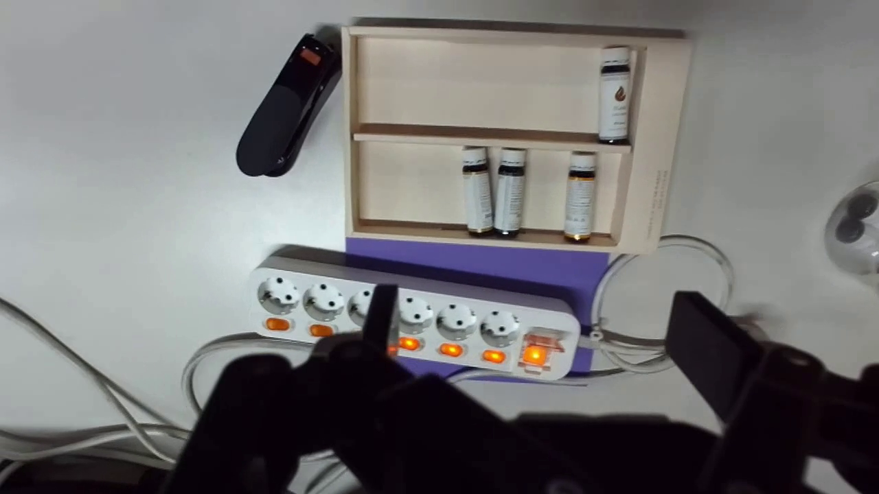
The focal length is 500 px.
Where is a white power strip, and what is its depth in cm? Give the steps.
Position in the image: (471, 326)
Opposite edges: (248, 292), (576, 344)
Apparent span = √((576 − 248)² + (344 − 292)²) = 332 px
Actual span ≈ 31.2 cm
Distance from the camera = focal length × actual span / apparent span = 500 × 31.2 / 332 = 47.0 cm
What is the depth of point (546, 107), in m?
0.447
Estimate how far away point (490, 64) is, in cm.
43.6
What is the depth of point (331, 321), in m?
0.477
